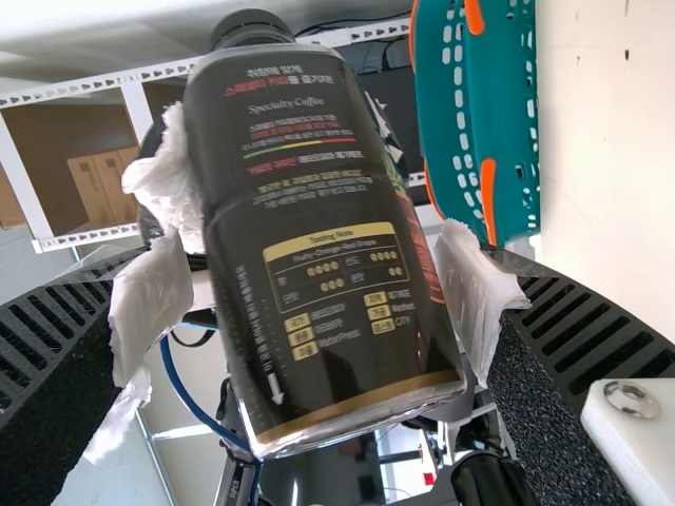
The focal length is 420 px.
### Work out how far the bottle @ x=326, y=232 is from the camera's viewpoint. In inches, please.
Estimated at 3.7in.

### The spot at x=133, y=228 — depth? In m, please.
I'd estimate 1.113m.

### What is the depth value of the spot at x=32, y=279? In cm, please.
The camera is 224.5cm from the spot at x=32, y=279.

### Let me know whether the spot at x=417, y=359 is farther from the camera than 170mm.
No.

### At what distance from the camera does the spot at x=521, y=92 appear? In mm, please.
Somewhere near 419mm.

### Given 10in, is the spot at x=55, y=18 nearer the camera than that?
No.

